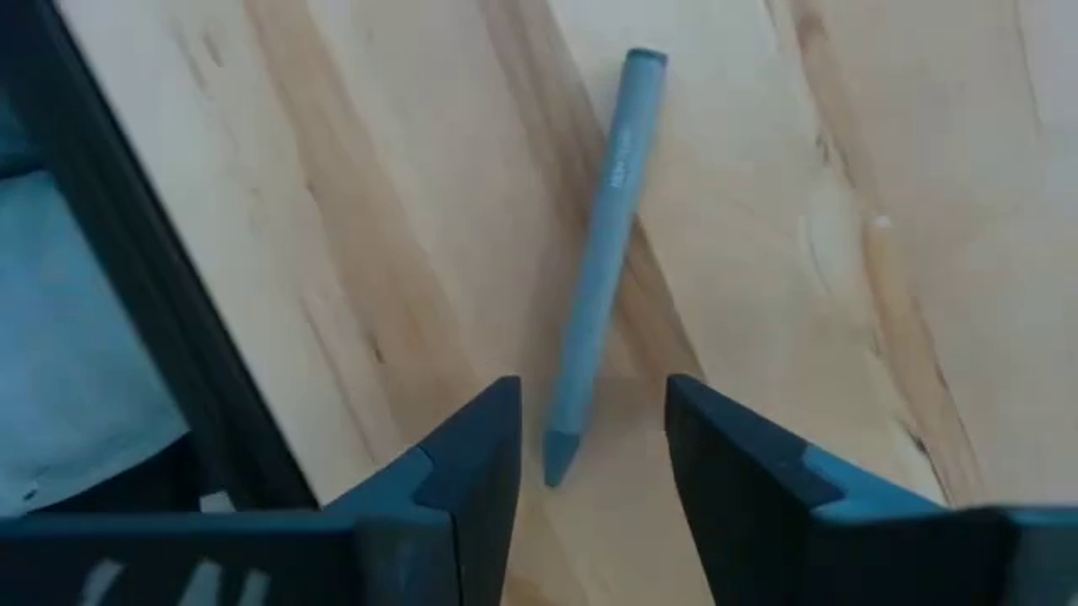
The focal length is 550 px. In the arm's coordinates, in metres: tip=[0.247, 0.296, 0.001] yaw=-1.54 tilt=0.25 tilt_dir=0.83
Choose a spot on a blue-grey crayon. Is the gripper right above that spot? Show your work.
Blue-grey crayon: pixel (598, 260)
Where the gripper would land: (601, 394)
Gap right in the image ≈ -0.001 m
Gap up in the image ≈ 0.028 m
Image right, in the arm's axes = (cos(yaw), sin(yaw)) = (cos(-1.54), sin(-1.54)) = (0.031, -1.000)
Image up, in the arm's axes = (-sin(yaw), cos(yaw)) = (1.000, 0.031)
Move = gap right × image right + gap up × image up = -0.001 × (0.031, -1.000) + 0.028 × (1.000, 0.031) = (0.028, 0.002) m
Goal = tip + move = (0.247, 0.296) + (0.028, 0.002) = (0.275, 0.298) m
Length of the move = √(0.028² + 0.002²) = 0.028 m
Lined up (within 0.02 m)? 0.028 ≥ 0.02, so no
